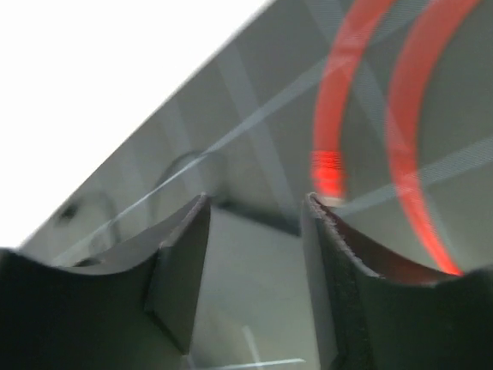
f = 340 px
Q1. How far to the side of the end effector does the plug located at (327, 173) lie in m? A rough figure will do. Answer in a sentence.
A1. Measured sideways from the fingers, the position of the plug located at (327, 173) is 0.06 m right.

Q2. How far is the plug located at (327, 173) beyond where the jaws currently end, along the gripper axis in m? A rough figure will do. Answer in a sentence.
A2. The gripper's remaining advance to be level with the plug located at (327, 173) is 0.08 m.

